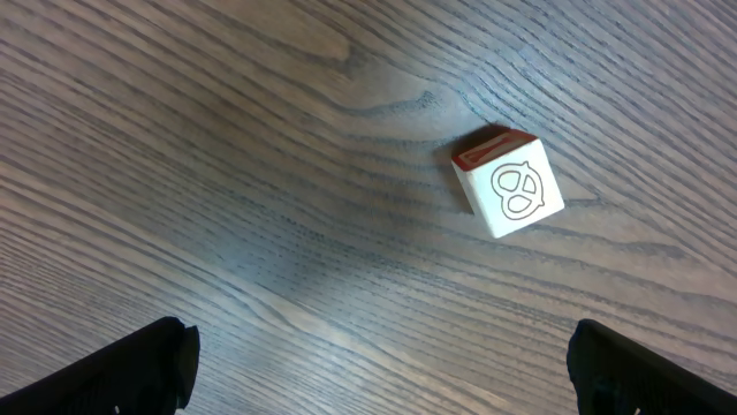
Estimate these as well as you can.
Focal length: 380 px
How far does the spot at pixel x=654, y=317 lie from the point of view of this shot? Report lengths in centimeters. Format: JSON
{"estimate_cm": 19.4}
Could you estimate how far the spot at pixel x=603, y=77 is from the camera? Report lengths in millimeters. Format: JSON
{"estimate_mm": 157}
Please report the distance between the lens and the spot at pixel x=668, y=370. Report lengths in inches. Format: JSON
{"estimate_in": 2.6}
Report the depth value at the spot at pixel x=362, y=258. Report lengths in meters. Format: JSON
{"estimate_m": 0.184}
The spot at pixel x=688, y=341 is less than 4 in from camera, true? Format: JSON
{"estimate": false}
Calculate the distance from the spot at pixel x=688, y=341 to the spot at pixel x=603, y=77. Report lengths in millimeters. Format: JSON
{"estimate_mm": 151}
